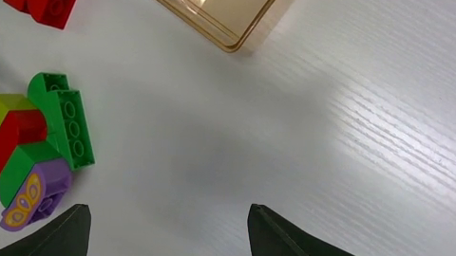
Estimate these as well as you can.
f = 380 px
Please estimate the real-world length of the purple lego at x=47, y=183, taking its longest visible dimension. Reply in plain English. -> The maximum extent of the purple lego at x=47, y=183 is roughly 6.4 centimetres.
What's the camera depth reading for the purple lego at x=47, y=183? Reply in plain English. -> Looking through the camera, the purple lego at x=47, y=183 is about 26.1 centimetres away.
